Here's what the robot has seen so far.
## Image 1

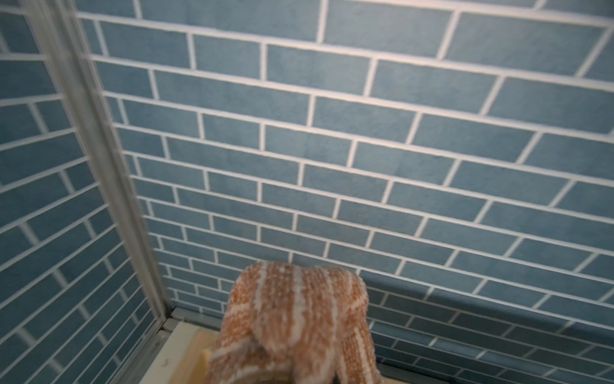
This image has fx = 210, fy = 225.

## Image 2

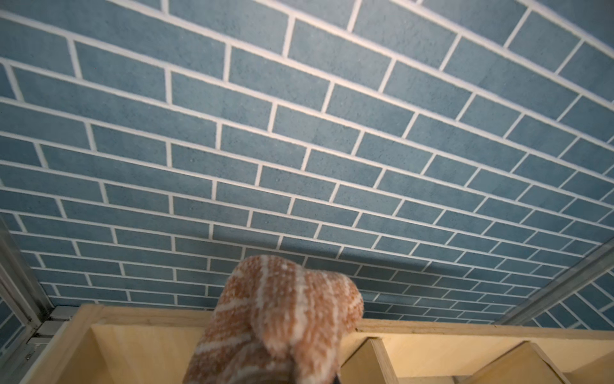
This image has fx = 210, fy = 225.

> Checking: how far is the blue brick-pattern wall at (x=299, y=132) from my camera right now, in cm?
29.5 cm, roughly.
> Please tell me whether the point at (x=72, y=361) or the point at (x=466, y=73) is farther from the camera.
The point at (x=466, y=73), by depth.
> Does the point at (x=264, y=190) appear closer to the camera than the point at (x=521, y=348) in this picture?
No
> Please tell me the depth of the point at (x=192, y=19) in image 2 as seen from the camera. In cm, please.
Close to 22.1 cm.
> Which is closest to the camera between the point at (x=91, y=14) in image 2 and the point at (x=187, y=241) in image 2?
The point at (x=91, y=14) in image 2.
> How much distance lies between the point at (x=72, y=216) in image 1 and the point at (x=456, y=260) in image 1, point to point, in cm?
About 59.5 cm apart.
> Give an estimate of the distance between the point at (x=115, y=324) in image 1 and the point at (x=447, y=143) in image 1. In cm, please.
Best guess: 66.3 cm.
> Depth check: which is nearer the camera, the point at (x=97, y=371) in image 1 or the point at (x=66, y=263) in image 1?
The point at (x=66, y=263) in image 1 is nearer the lens.
